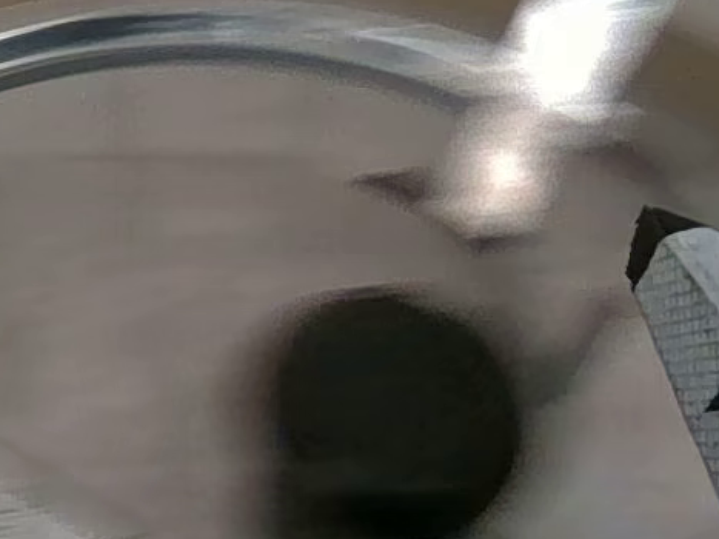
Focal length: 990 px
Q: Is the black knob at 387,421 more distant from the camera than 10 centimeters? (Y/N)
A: Y
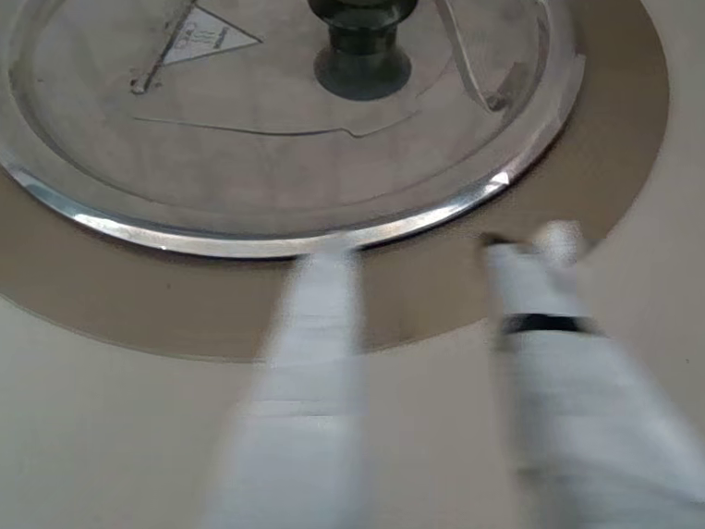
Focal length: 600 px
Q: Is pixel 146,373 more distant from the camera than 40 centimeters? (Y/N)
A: N
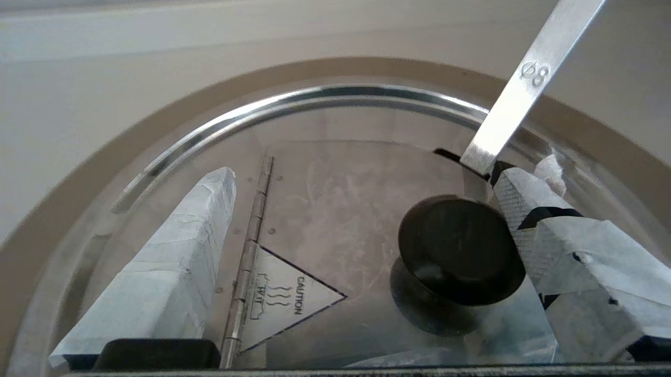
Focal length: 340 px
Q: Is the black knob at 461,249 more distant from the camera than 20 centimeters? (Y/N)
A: N
